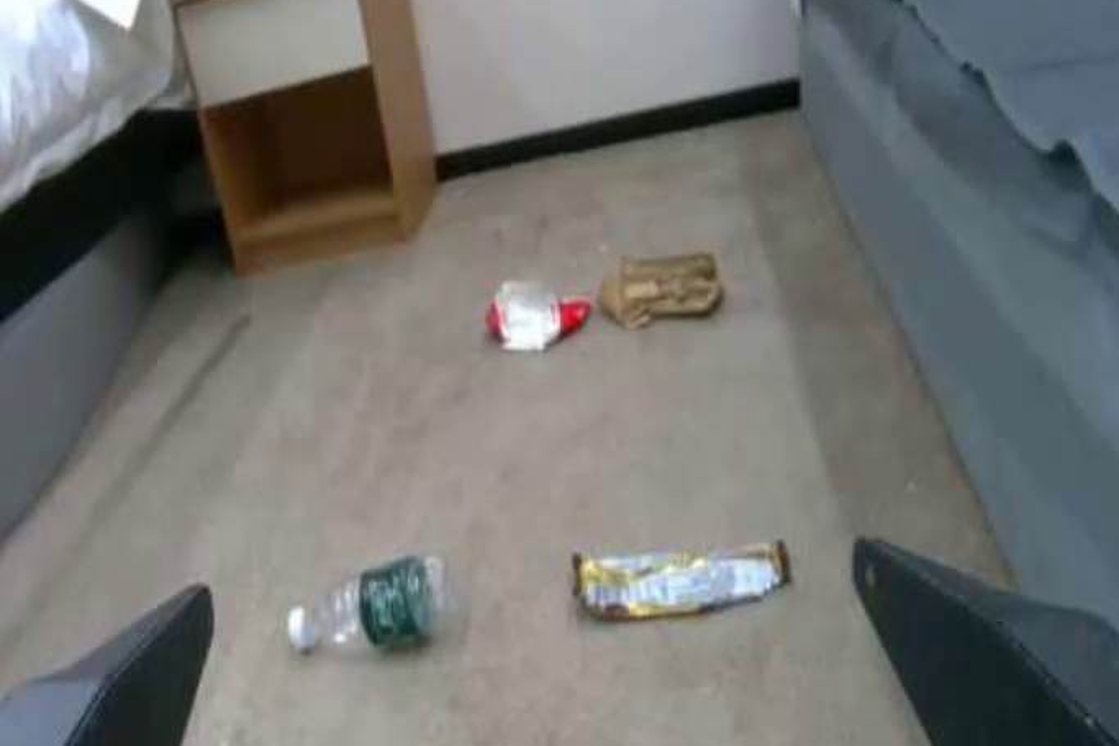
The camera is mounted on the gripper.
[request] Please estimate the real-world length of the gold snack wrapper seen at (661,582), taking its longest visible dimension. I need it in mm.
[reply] 201
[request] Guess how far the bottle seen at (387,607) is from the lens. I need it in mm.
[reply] 772
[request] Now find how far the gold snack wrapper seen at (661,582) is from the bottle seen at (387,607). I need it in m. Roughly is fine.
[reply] 0.26
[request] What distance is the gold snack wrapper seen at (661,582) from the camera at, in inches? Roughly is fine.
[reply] 31
